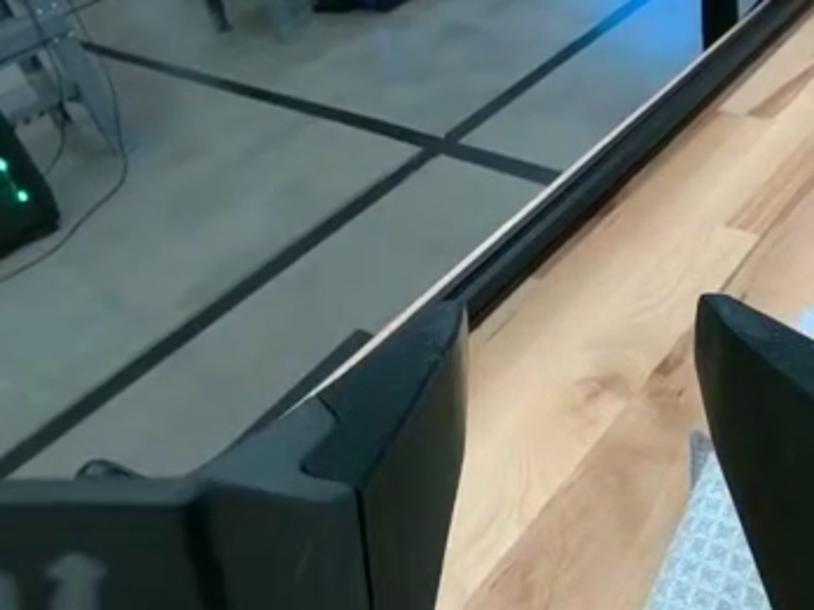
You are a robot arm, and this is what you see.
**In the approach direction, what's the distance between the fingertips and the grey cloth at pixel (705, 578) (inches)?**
Approx. 3.3 in.

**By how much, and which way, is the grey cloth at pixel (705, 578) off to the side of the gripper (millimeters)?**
Right 51 mm.

